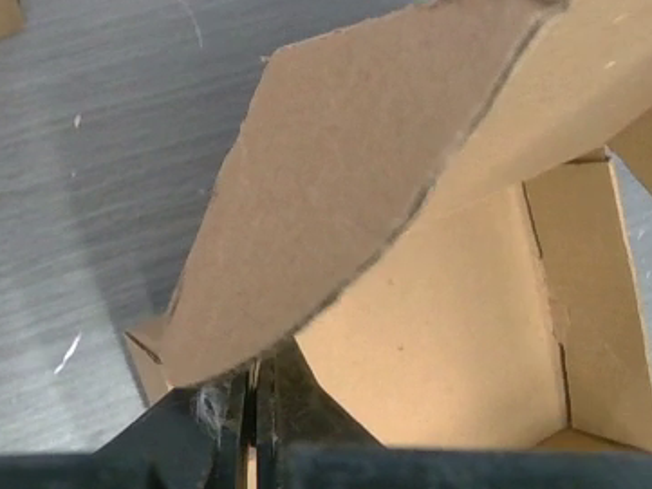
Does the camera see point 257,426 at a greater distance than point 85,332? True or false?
false

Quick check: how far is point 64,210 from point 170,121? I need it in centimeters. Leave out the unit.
7.5

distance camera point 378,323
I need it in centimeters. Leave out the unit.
38.3

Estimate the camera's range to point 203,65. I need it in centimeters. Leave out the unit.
38.6

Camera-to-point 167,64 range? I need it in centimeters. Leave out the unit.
37.9

